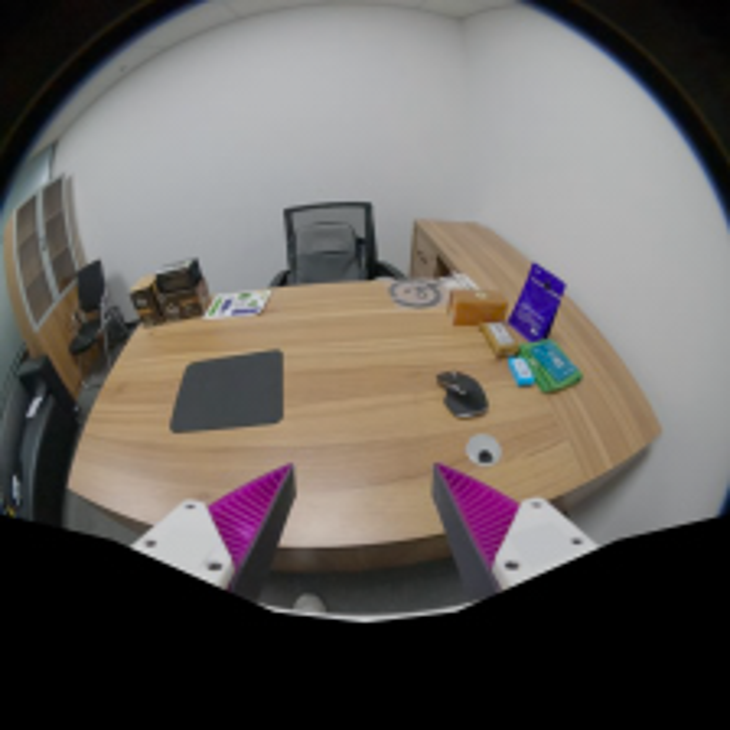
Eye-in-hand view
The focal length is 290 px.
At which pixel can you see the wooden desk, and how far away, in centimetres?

(327, 441), 48.7 centimetres

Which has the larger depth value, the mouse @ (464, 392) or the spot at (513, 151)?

The spot at (513, 151).

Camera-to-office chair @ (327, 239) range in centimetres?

115.3 centimetres.

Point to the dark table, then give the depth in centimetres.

Not in frame.

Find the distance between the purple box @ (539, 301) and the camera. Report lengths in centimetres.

64.4 centimetres.

